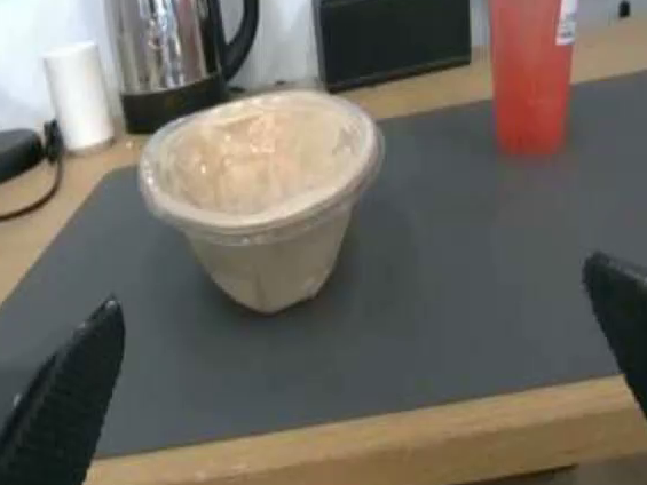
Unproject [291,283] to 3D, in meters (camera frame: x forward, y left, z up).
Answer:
(0.320, 0.018, -0.018)

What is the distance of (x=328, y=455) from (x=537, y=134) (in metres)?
0.31

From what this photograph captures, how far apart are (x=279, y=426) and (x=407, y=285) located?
0.386 feet

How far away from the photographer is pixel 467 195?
1.423 ft

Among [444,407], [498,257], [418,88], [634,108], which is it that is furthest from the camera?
[418,88]

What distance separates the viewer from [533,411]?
24.7cm

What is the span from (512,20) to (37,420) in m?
0.43

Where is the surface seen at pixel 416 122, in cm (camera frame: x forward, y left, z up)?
(59.6, -9.8, 9.5)

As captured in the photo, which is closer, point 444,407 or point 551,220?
point 444,407

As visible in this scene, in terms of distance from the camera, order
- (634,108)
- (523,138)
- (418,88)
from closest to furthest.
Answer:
(523,138)
(634,108)
(418,88)

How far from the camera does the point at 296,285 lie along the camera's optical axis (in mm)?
324

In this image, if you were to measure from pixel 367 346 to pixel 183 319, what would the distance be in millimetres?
121

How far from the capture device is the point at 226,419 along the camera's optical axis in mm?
270

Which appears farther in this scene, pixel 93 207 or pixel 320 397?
pixel 93 207

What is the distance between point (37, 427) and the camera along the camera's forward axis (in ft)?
0.27

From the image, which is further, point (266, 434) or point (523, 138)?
point (523, 138)

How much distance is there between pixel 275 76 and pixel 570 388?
2.277 feet

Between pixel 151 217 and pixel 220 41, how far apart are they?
1.105 ft

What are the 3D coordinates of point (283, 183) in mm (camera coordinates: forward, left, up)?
(424, 31, 33)

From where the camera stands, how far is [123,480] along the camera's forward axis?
0.25 metres

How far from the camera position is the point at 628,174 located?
0.42 m

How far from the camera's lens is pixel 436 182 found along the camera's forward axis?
46.3 cm

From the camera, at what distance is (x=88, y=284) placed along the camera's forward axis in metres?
0.41
